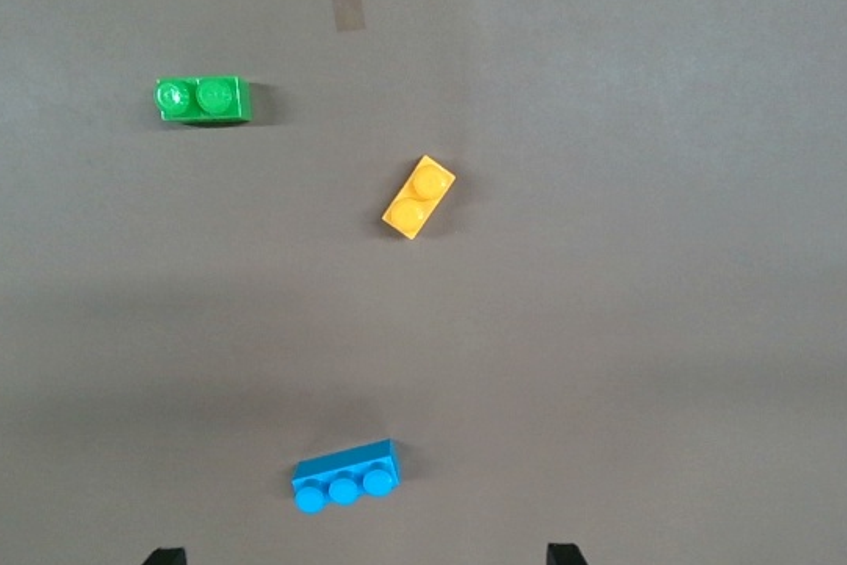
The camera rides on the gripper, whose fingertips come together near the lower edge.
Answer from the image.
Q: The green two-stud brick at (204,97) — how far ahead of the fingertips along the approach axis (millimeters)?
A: 313 mm
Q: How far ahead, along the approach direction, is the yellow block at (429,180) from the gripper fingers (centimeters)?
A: 32.8 cm
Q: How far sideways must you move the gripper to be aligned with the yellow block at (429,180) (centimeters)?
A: right: 2.6 cm
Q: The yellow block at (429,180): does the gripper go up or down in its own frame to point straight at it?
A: up
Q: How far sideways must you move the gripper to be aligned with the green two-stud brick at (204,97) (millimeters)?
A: left: 145 mm
